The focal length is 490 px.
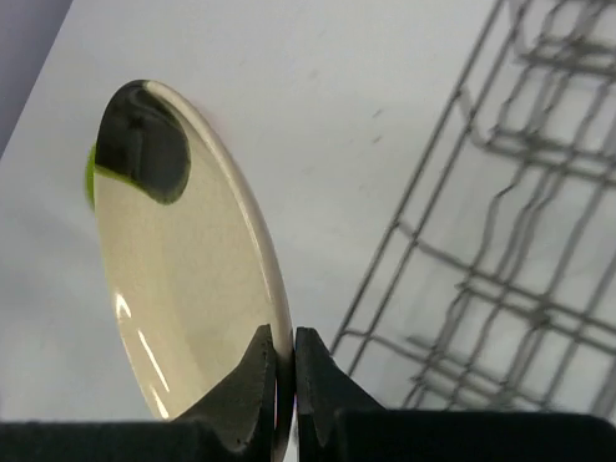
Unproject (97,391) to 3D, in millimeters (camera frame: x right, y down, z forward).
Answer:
(-238, 182, 535)

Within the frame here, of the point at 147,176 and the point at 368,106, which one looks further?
the point at 368,106

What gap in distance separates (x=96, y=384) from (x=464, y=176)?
44.8 centimetres

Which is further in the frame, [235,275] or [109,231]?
[109,231]

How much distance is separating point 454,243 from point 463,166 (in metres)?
0.067

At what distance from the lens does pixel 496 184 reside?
40.8cm

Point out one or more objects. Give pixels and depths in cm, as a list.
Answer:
- plate (191,289): 19.3 cm

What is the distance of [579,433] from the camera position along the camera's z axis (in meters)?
0.034

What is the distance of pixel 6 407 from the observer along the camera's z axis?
1.953ft

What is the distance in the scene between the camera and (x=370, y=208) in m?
0.450

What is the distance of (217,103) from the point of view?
0.560m

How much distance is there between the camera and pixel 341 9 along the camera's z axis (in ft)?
1.703

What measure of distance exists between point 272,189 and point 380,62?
6.33 inches

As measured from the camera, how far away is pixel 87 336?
0.561 meters

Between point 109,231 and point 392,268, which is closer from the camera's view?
point 109,231

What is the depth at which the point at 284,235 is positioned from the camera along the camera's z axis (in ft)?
1.577

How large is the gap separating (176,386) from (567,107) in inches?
14.35

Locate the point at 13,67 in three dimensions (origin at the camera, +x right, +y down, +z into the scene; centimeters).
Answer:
(-44.9, -24.9, 74.0)
